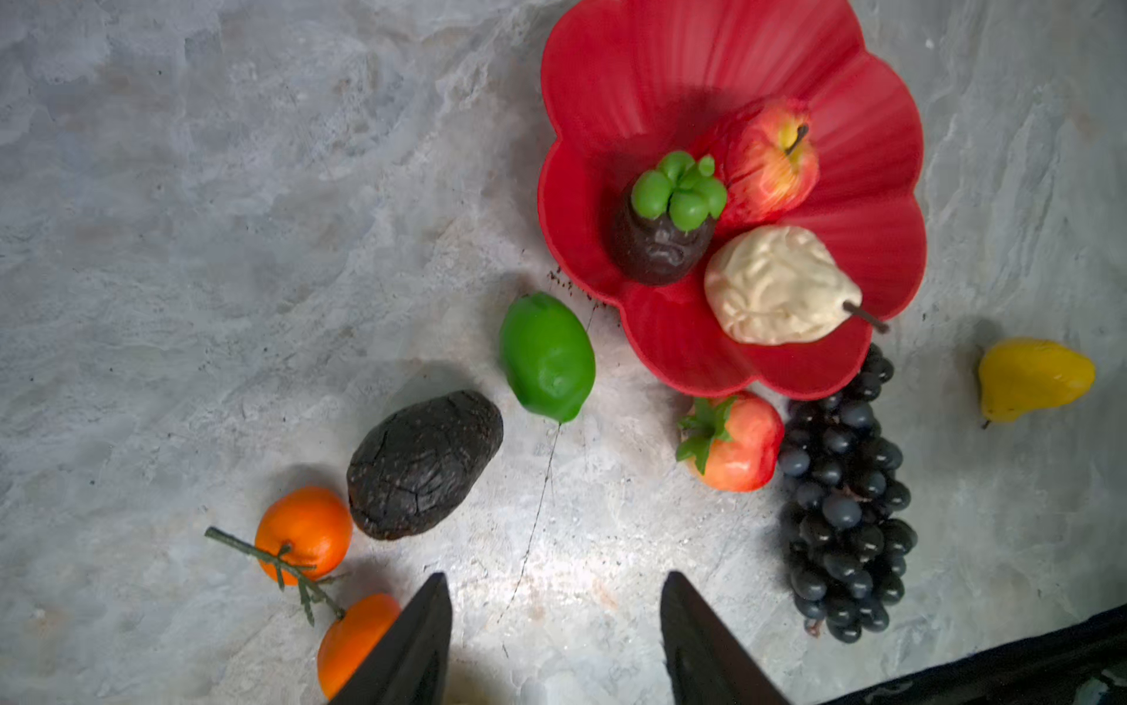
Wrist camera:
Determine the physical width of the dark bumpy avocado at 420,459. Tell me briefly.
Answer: Somewhere near 0.050 m.
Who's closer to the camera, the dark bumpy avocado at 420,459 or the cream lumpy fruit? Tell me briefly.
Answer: The dark bumpy avocado is nearer the lens.
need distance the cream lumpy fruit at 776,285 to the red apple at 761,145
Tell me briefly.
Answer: Around 0.068 m.
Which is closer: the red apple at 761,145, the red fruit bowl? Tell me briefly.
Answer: The red apple, by the look of it.
